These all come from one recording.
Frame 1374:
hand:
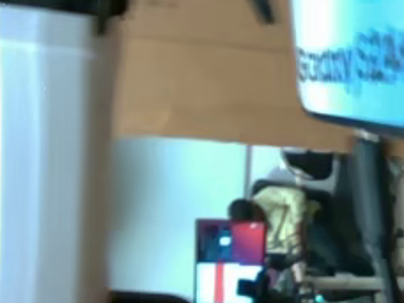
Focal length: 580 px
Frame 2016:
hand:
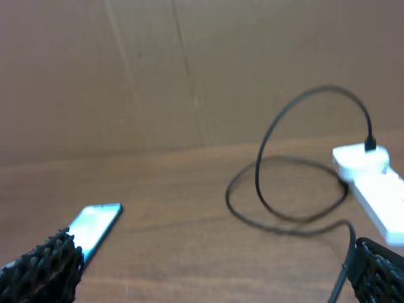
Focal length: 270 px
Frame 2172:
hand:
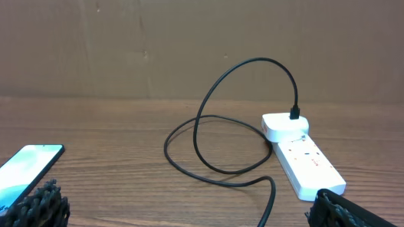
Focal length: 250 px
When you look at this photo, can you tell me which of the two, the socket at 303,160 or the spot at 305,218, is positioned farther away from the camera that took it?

socket at 303,160

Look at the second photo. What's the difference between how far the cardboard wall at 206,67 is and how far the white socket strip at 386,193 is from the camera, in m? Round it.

0.24

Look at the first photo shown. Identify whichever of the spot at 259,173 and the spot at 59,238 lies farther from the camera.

spot at 259,173

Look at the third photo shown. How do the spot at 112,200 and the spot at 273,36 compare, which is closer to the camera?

spot at 112,200

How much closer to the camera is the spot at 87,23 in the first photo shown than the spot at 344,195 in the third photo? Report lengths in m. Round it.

0.06

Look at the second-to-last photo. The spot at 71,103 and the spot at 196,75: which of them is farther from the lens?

spot at 71,103

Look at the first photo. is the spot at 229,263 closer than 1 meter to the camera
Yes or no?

No.

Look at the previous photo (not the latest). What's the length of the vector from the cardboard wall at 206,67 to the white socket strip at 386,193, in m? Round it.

0.40

